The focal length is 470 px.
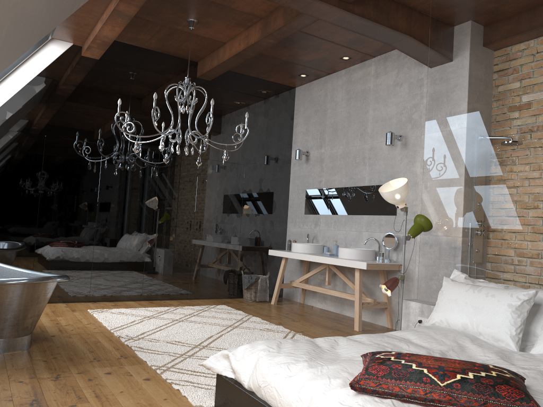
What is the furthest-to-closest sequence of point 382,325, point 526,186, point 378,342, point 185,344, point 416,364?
point 382,325 > point 185,344 > point 526,186 > point 378,342 > point 416,364

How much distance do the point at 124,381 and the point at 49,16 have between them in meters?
2.68

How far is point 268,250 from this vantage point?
23.9 feet

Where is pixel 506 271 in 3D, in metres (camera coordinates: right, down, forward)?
(1.85, 0.54, 3.69)

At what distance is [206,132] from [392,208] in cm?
285

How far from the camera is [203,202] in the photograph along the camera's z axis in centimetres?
671

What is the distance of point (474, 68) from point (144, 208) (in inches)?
168

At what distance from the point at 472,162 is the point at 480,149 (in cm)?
12

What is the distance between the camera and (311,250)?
6336 mm

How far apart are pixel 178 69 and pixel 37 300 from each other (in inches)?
157

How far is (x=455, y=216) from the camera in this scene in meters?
4.13

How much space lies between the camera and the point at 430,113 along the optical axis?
14.6ft

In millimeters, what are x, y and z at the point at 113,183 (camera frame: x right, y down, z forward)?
(-2035, -256, 6045)

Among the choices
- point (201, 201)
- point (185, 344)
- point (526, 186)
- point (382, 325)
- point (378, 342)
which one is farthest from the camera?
point (201, 201)

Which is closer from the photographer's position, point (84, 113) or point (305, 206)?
point (84, 113)

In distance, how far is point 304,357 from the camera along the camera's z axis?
245 cm

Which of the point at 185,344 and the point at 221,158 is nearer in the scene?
the point at 185,344

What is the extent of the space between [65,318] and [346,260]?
121 inches

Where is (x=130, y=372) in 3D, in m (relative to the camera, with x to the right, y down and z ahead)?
(-0.98, 1.18, 3.28)

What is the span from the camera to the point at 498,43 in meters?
3.92

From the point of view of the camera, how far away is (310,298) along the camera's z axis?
22.3ft

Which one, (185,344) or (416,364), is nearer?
(416,364)

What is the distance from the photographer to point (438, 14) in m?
4.48
